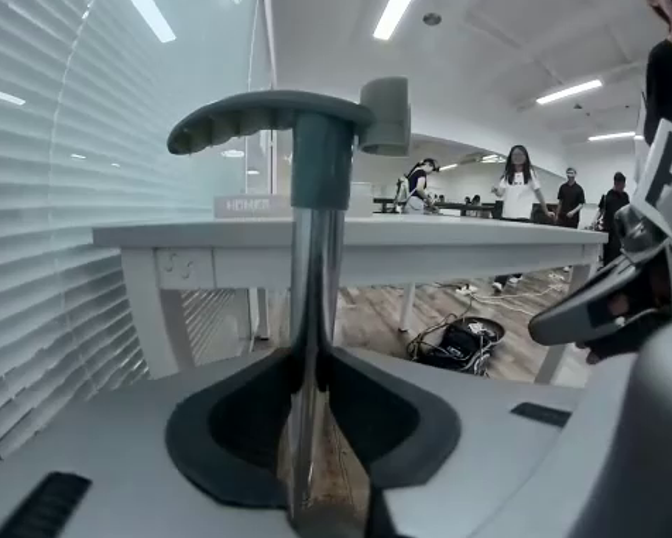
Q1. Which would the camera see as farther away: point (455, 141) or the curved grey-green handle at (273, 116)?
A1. point (455, 141)

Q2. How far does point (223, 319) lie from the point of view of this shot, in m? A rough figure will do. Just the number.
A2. 0.70

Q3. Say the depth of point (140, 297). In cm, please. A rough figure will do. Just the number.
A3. 18

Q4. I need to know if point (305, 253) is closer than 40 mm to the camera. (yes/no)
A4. No

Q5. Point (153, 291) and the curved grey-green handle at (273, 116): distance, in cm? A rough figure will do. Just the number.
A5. 23

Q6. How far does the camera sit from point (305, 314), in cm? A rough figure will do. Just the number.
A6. 9

